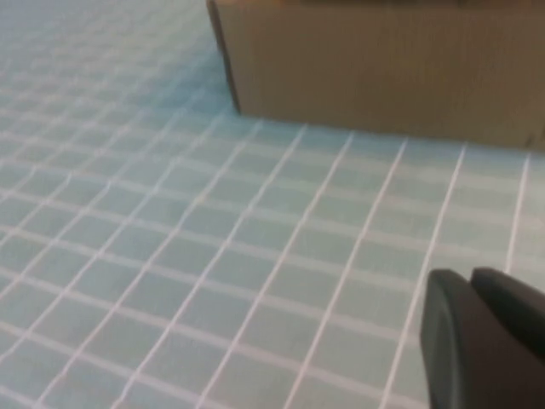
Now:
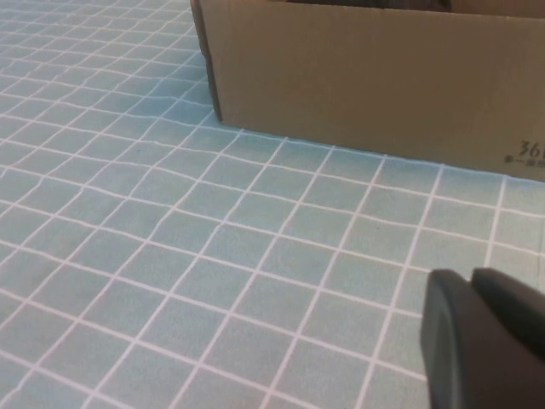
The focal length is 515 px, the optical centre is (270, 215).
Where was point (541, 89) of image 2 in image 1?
out of view
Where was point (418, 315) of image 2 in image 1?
hidden
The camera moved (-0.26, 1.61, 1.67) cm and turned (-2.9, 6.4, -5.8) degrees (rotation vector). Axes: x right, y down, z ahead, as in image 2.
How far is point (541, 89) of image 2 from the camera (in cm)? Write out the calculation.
Match in image 1: out of view, so can't triangulate
Depth ≈ 36.2 cm
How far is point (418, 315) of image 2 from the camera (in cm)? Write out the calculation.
Match in image 1: hidden, so can't triangulate
Depth ≈ 32.9 cm
